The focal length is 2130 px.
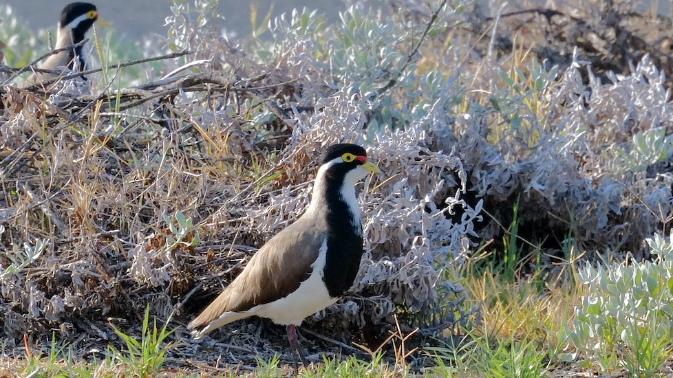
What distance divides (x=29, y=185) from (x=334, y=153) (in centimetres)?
171

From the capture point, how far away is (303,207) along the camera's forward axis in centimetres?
888

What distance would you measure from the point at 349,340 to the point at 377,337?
0.12 metres

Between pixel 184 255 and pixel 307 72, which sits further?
pixel 307 72

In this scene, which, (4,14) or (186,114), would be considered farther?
(4,14)

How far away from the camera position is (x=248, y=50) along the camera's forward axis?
14.8 meters

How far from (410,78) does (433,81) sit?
1.52ft

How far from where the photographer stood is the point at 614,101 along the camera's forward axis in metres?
10.9

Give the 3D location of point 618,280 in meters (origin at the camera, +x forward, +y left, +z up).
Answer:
(7.78, -1.03, -0.34)

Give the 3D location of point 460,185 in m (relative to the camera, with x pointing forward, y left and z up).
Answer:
(10.27, -0.60, 0.01)

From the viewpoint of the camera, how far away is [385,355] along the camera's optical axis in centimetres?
875

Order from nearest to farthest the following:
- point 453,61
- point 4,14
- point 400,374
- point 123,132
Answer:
point 400,374 → point 123,132 → point 453,61 → point 4,14

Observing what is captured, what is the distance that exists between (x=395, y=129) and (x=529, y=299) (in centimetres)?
133

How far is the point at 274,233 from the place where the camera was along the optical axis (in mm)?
8834

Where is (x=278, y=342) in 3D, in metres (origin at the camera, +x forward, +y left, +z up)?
(8.93, 0.24, -0.65)

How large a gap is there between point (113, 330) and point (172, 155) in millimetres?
1150

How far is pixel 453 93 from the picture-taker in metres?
10.5

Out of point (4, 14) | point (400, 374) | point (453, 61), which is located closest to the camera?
point (400, 374)

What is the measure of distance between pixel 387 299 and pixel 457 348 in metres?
0.36

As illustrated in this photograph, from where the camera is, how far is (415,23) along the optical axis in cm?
1387

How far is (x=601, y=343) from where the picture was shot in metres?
7.55

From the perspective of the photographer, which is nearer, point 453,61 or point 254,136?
point 254,136

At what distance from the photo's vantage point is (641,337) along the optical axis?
7.31m
